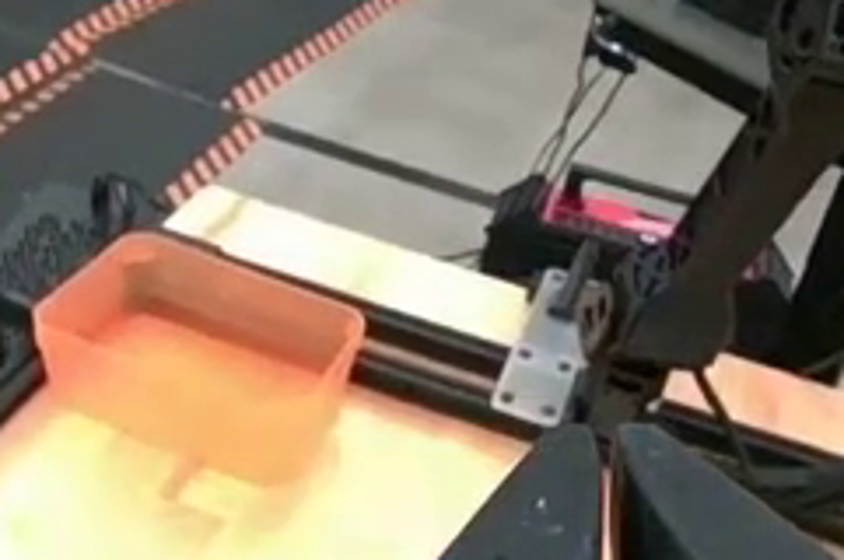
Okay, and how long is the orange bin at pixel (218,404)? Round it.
roughly 20 cm
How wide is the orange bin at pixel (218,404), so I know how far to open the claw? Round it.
roughly 13 cm
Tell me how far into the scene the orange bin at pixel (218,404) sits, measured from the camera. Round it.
roughly 70 cm
